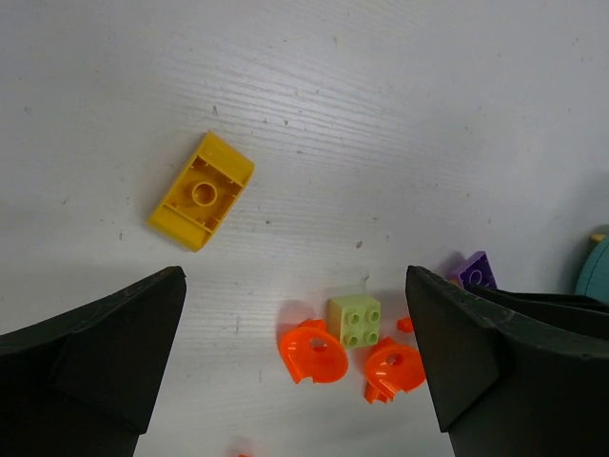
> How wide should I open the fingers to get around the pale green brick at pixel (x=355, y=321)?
37 millimeters
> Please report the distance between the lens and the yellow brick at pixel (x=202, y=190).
202 millimeters
